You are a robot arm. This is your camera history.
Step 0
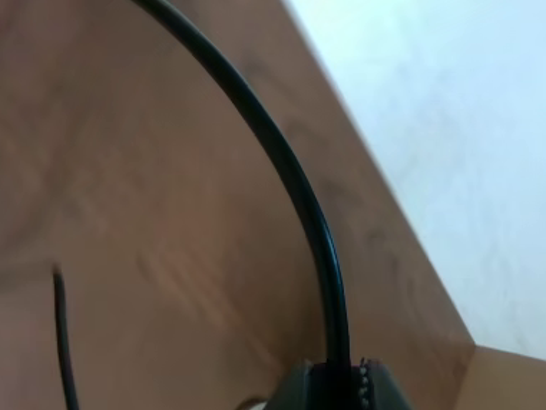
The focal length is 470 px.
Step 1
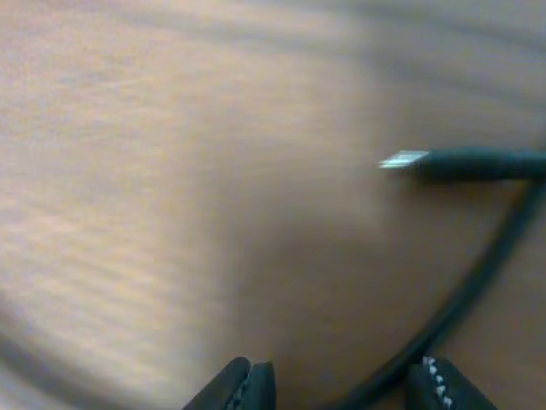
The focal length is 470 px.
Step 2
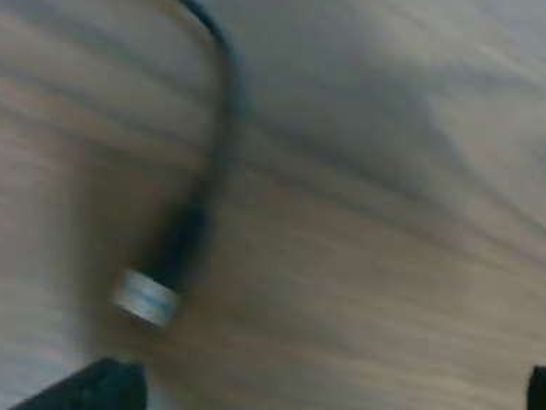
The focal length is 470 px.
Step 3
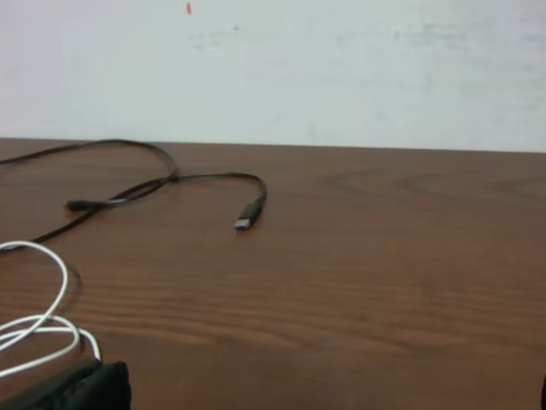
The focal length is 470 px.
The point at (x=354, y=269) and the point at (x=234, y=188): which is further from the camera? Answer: The point at (x=234, y=188)
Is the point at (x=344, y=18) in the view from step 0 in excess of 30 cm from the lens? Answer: Yep
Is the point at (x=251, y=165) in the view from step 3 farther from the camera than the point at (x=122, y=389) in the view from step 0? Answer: Yep
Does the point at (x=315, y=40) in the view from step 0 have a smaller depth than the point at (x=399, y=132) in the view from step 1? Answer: Nope
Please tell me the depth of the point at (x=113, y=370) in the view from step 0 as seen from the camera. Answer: 45.3 cm
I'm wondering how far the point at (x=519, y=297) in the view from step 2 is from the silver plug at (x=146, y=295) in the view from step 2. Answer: 15.5 cm
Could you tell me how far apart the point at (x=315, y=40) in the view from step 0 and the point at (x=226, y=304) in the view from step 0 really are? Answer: 34.5 cm
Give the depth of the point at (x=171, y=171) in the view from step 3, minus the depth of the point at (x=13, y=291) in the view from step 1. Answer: 45.0 cm
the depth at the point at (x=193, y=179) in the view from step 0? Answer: 50.1 cm
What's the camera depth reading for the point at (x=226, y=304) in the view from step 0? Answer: 53.9 cm
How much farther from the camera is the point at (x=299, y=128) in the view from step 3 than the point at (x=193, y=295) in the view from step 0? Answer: 10.3 cm
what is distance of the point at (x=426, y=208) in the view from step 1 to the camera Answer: 10.3 cm
